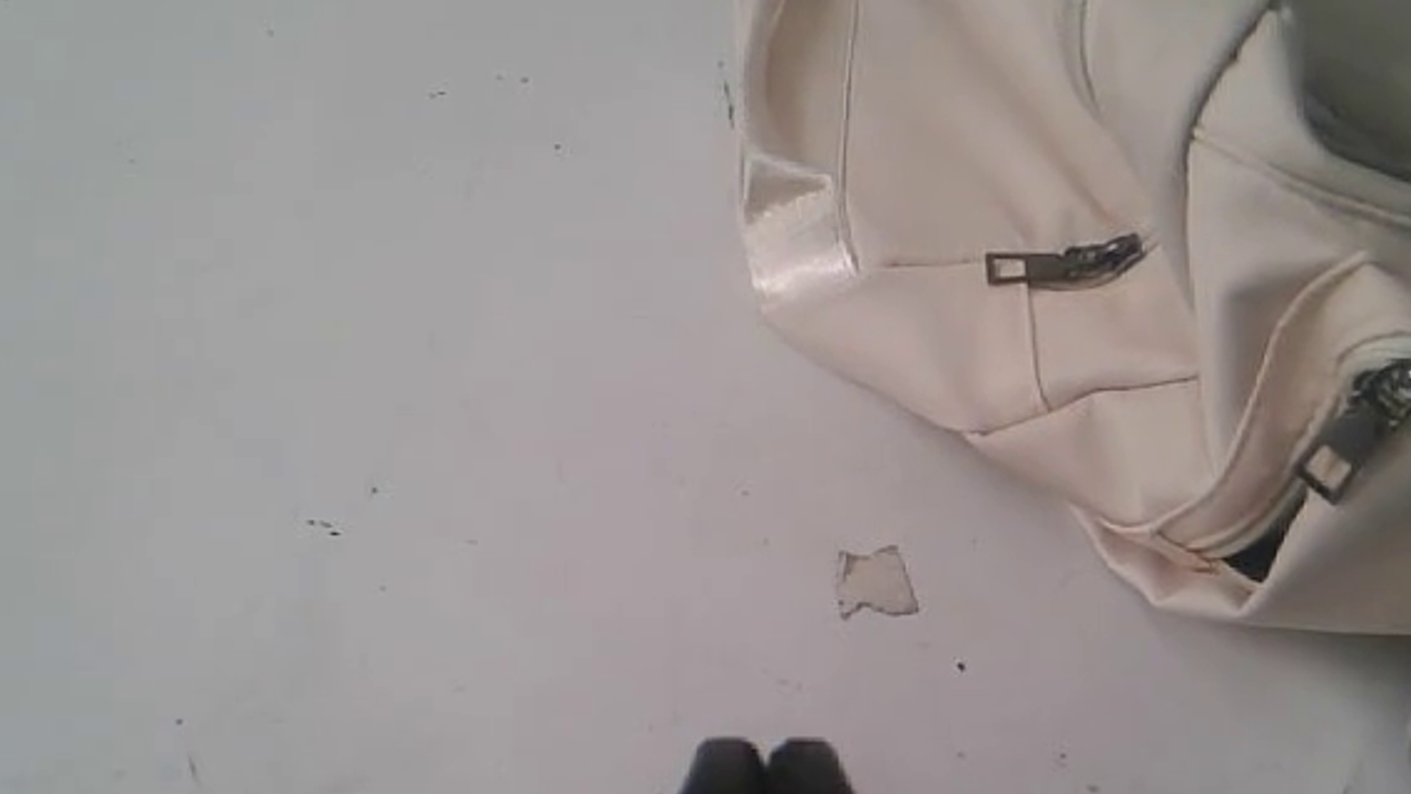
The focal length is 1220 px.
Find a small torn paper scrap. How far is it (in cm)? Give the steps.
Pixel: (879, 586)
Endpoints: (834, 583), (908, 580)
Apparent size = sqrt((908 - 834)^2 + (583 - 580)^2) = 74 px
Physical size: about 2.0 cm
Depth = focal length * physical size / apparent size = 1220 * 2.0 / 74 = 33.0 cm
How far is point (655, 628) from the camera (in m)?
0.30
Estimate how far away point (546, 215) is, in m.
0.40
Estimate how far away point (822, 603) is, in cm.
31.5
